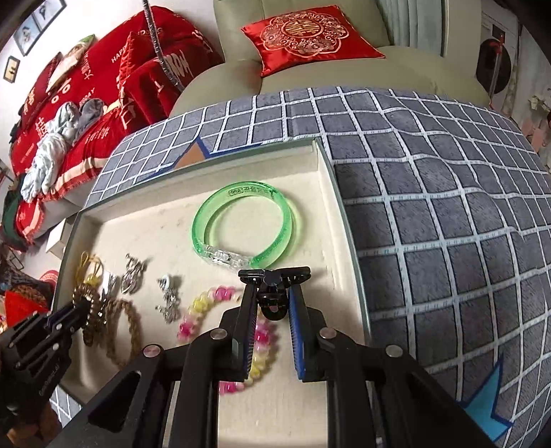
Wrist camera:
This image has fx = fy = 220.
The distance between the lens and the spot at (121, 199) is 191 millimetres.
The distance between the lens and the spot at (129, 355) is 124 millimetres.
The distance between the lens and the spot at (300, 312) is 91 millimetres.
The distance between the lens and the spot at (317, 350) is 71 millimetres.
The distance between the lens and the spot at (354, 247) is 109 millimetres.
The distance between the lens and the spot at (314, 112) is 236 millimetres.
